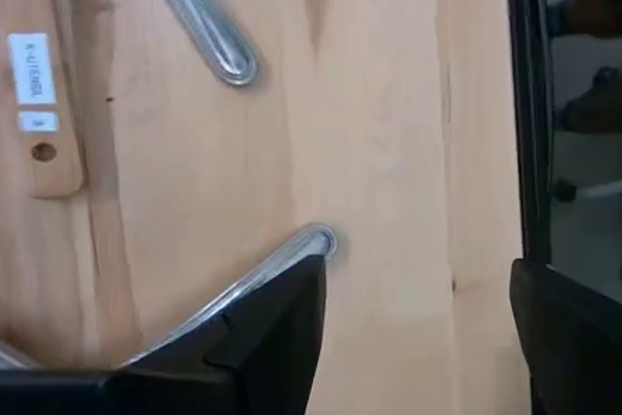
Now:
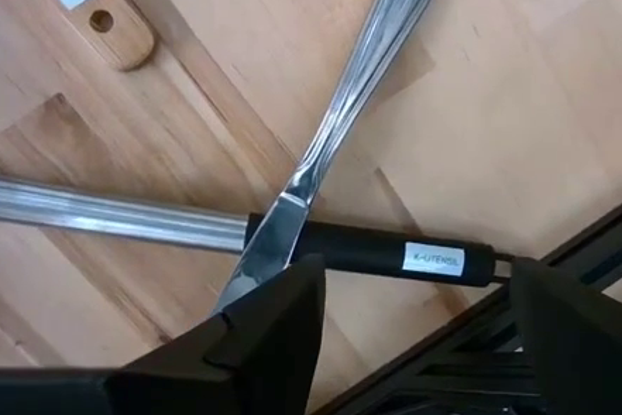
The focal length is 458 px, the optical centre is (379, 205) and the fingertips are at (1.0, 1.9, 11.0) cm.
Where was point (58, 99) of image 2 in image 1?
out of view
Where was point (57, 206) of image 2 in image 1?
out of view
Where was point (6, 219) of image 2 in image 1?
out of view
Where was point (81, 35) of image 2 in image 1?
[15, 153]
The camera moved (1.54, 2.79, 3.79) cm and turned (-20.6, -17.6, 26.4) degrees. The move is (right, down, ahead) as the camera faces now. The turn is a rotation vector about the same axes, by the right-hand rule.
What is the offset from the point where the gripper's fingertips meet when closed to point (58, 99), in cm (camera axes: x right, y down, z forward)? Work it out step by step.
In image 1: out of view, so can't triangulate
Depth ≈ 17.8 cm
Right of the camera = (x − centre x) × depth / focal length = (58 − 379) × 17.8 / 458 = -12.5 cm
Down from the camera = (y − centre y) × depth / focal length = (99 − 205) × 17.8 / 458 = -4.1 cm
Offset = (right, down, depth) − fingertips = (-12.5, -4.1, 17.8) − (1.0, 1.9, 11.0) = (-13.5, -6.0, 6.8) cm
Between the fingers? no
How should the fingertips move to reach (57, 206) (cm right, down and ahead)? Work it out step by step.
In image 1: out of view, so can't triangulate
Depth ≈ 17.4 cm
Right of the camera ≈ -12.4 cm
Down from the camera ≈ 0.0 cm
Offset = (right, down, depth) − fingertips = (-12.4, 0.0, 17.4) − (1.0, 1.9, 11.0) = (-13.4, -1.9, 6.4) cm
Between the fingers? no
